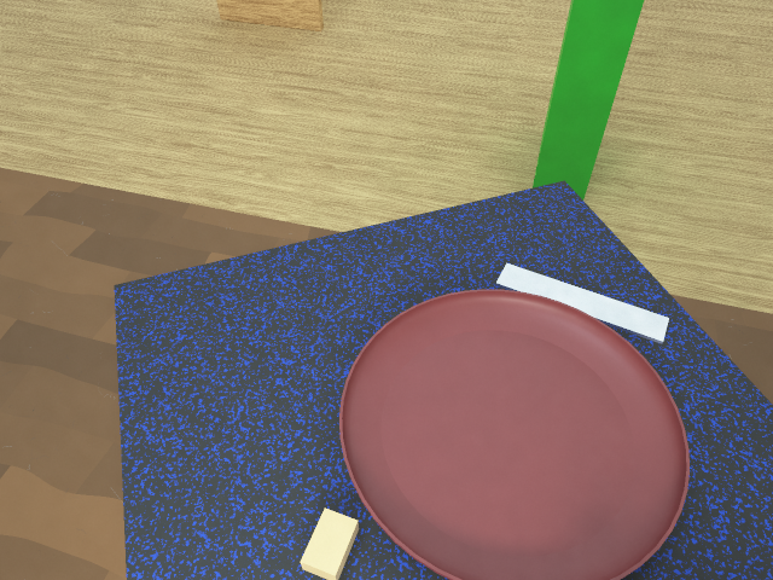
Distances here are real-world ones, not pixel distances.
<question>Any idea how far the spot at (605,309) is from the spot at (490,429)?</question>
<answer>15.2 cm.</answer>
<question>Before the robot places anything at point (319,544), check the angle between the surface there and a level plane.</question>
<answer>0°.</answer>
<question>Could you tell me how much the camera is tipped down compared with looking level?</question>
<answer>47°.</answer>
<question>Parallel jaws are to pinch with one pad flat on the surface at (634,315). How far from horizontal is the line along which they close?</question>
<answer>90°.</answer>
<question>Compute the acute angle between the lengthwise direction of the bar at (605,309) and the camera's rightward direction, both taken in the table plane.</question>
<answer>28°.</answer>
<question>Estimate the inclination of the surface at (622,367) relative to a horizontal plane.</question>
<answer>26°.</answer>
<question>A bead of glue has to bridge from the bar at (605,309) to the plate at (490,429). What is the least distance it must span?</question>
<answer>1.8 cm.</answer>
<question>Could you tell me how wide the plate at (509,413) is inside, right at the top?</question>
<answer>22.3 cm.</answer>
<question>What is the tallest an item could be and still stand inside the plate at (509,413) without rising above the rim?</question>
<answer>1.8 cm.</answer>
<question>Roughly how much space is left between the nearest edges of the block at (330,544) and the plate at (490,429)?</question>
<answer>0.8 cm.</answer>
